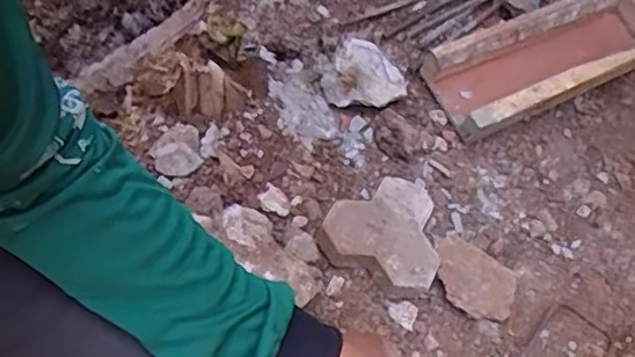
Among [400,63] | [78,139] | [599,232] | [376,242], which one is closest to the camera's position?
[78,139]

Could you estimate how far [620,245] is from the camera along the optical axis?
1164 mm

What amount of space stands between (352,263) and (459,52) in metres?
0.456

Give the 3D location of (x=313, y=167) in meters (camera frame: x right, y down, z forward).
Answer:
(-0.007, -0.020, 1.178)

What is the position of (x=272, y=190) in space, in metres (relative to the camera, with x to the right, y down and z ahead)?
(-0.078, 0.021, 1.141)

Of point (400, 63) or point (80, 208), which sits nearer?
point (80, 208)

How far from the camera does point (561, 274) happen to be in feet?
3.679

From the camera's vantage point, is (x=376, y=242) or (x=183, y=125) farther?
(x=183, y=125)

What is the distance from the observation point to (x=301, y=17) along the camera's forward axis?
1.411 metres

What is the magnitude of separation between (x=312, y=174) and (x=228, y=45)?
0.267 meters

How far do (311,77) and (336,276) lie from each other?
401 mm

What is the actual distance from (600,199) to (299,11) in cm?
72.2

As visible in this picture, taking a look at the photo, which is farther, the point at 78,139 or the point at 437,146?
the point at 437,146

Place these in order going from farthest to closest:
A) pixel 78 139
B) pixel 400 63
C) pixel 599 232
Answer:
pixel 400 63 > pixel 599 232 > pixel 78 139

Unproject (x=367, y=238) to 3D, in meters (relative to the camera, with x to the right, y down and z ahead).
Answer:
(0.081, 0.096, 1.059)

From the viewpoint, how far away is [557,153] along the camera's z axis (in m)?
1.260

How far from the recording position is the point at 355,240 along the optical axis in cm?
105.4

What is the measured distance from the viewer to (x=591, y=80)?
1273 mm

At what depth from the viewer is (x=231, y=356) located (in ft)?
1.558

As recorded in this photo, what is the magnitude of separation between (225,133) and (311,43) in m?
0.317

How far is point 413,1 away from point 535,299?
2.237ft

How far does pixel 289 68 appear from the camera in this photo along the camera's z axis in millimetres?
1270

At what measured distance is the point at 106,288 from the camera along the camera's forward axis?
44.6 centimetres
